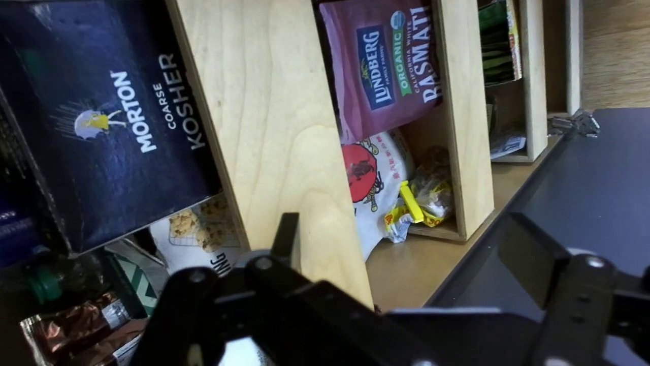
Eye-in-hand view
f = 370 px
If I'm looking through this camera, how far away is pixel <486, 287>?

approximately 0.42 metres

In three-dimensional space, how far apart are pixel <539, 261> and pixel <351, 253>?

approximately 0.19 metres

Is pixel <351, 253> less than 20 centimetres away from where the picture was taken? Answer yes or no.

no

